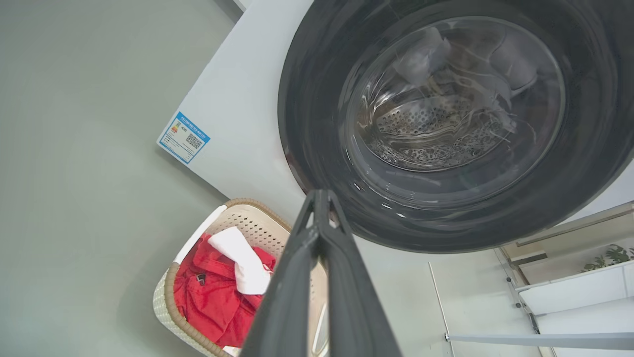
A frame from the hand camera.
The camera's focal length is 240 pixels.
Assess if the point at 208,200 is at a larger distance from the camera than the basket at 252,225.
Yes
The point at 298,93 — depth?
34.4 cm
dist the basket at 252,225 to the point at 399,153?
31.1 cm
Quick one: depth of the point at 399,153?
43.6 cm
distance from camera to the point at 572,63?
25.8 cm
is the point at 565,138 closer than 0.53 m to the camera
Yes
